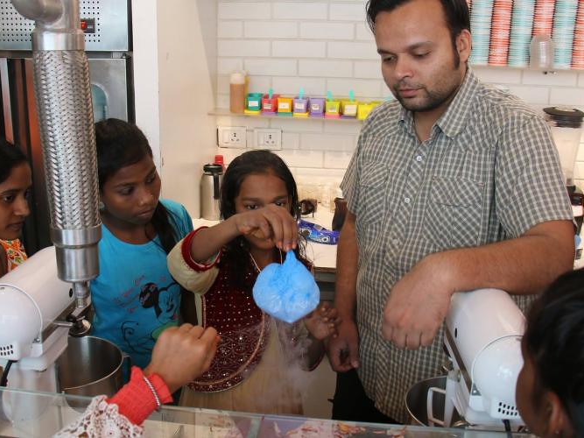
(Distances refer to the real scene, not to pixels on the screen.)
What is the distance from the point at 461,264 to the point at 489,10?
2365 mm

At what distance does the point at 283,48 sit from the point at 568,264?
2389 millimetres

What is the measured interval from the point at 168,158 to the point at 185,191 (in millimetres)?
300

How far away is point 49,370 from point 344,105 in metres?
2.38

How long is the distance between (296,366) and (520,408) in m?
0.76

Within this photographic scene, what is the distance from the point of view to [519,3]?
3.02 m

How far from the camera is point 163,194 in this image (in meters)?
2.65

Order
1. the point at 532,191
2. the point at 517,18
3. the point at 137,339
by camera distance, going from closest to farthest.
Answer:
1. the point at 532,191
2. the point at 137,339
3. the point at 517,18

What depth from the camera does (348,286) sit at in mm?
1760

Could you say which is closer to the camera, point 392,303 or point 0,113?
point 392,303

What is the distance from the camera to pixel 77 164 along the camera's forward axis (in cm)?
67

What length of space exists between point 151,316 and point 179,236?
314mm

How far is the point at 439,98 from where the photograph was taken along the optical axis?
4.87ft

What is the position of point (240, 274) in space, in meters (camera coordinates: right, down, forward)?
(-0.14, 0.15, 1.68)

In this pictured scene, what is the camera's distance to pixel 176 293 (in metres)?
1.88

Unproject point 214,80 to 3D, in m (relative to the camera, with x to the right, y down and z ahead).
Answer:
(-0.42, -0.75, 3.31)

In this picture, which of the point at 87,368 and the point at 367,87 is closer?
the point at 87,368

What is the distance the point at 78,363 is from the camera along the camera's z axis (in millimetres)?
1321

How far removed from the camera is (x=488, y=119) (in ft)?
4.75

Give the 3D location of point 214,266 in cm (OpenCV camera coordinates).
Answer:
(-20, 13, 161)

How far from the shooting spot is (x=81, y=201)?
2.27ft

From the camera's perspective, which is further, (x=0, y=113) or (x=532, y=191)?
(x=0, y=113)

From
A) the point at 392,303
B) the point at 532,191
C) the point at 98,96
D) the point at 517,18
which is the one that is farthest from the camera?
the point at 517,18
